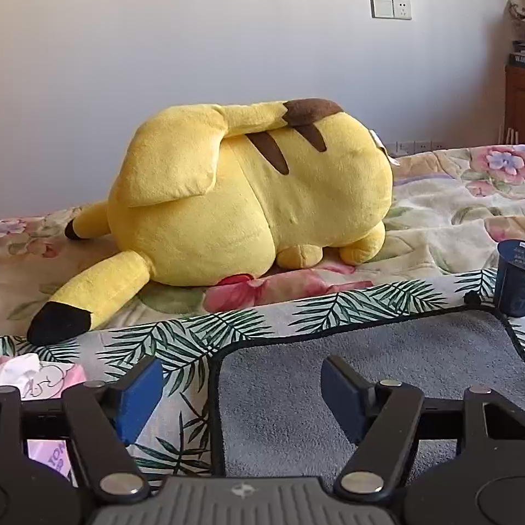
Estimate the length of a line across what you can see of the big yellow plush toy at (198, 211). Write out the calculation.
Real size ≈ 22.0 cm
Edge pixels: (171, 108), (217, 283)
Size in pixels = √((217 - 171)² + (283 - 108)²) = 181 px
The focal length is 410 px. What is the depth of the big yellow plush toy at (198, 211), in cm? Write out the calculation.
Depth = focal length × real size / size in pixels = 410 × 22.0 / 181 = 49.8 cm
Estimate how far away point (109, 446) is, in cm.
7.0
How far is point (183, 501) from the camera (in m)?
0.056
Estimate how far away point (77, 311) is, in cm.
40.6
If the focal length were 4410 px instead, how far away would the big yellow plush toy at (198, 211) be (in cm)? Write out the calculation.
Depth = focal length × real size / size in pixels = 4410 × 22.0 / 181 = 536.0 cm
